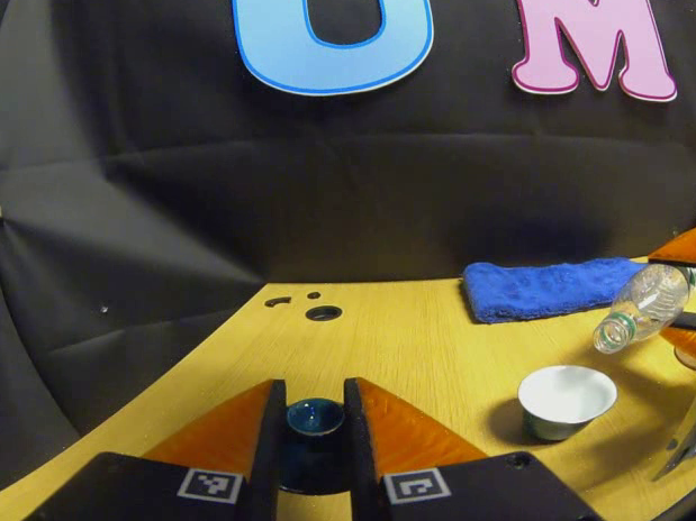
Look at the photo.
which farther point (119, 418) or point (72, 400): Point (72, 400)
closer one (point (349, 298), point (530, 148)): Point (530, 148)
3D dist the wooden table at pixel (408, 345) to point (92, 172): 61.3 centimetres
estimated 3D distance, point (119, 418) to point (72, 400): 40.7 centimetres
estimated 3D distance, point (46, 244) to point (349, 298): 55.2 centimetres
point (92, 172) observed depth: 51.9 centimetres
